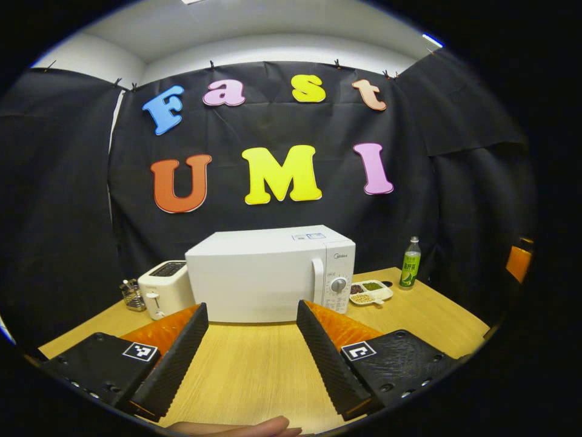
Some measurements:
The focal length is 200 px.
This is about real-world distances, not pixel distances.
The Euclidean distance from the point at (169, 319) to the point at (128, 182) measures 91.7 centimeters.
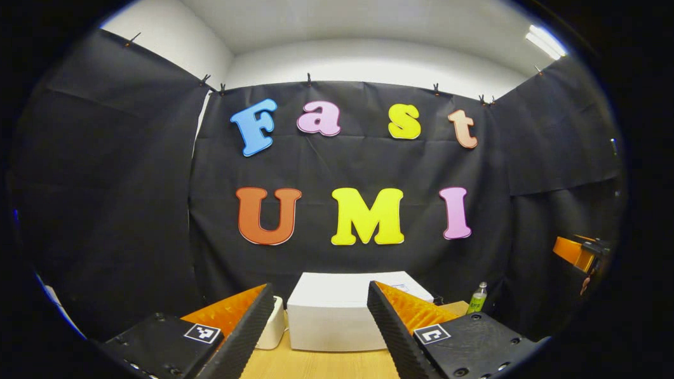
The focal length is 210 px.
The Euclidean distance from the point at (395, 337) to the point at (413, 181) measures 90.1 centimeters.
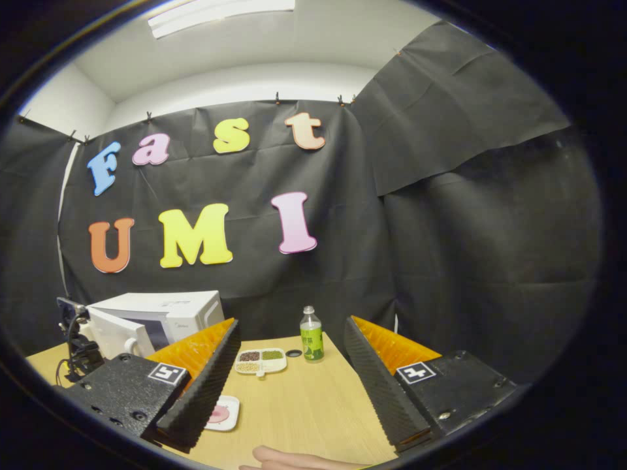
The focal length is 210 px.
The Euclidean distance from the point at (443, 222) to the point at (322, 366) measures 66.5 centimeters.
